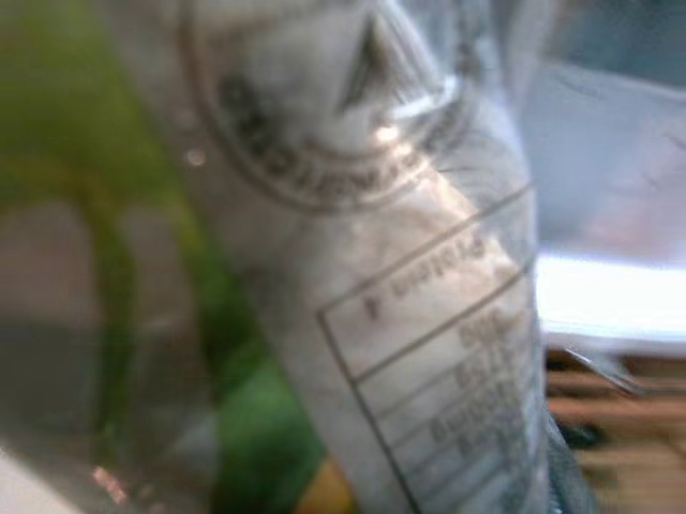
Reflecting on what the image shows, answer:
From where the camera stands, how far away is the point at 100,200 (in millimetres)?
69

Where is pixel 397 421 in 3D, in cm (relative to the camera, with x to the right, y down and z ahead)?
(0.7, 2.3, 5.7)

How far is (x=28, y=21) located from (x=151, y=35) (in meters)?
0.02

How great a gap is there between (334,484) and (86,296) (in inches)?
2.01

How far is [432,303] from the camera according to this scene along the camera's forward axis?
0.193ft

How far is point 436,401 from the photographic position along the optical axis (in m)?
0.06

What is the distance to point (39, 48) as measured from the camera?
0.07 meters

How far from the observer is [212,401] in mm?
62

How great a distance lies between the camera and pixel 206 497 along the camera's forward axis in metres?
0.06

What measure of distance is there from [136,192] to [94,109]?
14mm

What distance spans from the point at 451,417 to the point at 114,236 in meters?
0.06

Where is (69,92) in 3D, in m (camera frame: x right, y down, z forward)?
(-0.043, -0.025, 0.066)

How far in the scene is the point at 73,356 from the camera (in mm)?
75

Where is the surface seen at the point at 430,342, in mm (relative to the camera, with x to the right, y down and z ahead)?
(12, 12, 58)

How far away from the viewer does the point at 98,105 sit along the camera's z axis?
66 millimetres

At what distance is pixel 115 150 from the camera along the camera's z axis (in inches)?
2.62

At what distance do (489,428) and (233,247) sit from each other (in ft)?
0.15
